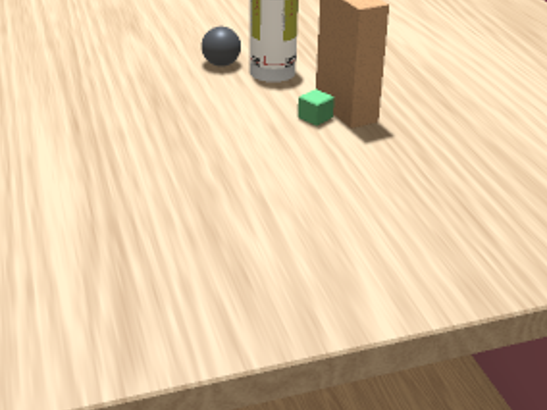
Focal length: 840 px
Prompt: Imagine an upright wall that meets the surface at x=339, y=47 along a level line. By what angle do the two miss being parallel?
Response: 0°

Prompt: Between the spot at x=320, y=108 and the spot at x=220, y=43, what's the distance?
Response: 15.4 centimetres

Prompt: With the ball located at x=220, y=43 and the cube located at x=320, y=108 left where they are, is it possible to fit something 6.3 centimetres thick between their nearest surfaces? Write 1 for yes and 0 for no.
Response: 1

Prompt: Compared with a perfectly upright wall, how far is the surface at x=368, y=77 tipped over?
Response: 0°

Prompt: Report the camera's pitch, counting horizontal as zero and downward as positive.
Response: 34°

